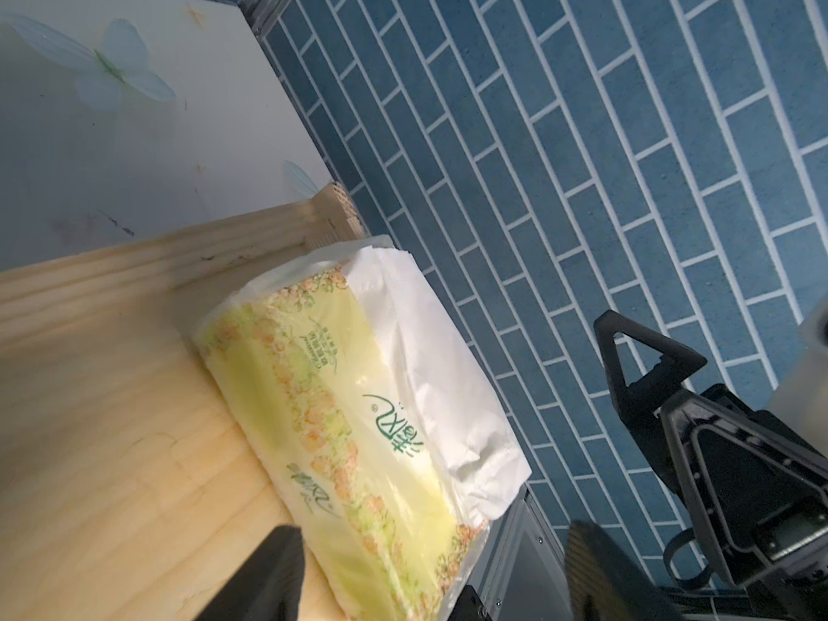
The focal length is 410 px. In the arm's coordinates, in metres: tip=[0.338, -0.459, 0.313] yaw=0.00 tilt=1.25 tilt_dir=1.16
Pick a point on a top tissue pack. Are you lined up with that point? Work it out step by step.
Top tissue pack: pixel (343, 411)
Going straight down, the gripper lands at: (242, 549)
Gap right in the image ≈ -0.001 m
Gap up in the image ≈ 0.035 m
Image right, in the arm's axes = (cos(yaw), sin(yaw)) = (cos(0.00), sin(0.00)) = (1.000, 0.000)
Image up, in the arm's axes = (-sin(yaw), cos(yaw)) = (0.000, 1.000)
Move = gap right × image right + gap up × image up = -0.001 × (1.000, 0.000) + 0.035 × (0.000, 1.000) = (-0.001, 0.035) m
Goal = tip + move = (0.338, -0.459) + (-0.001, 0.035) = (0.337, -0.424) m
Length of the move = √((-0.001)² + 0.035²) = 0.035 m
Lined up (within 0.02 m)? 0.035 ≥ 0.02, so no
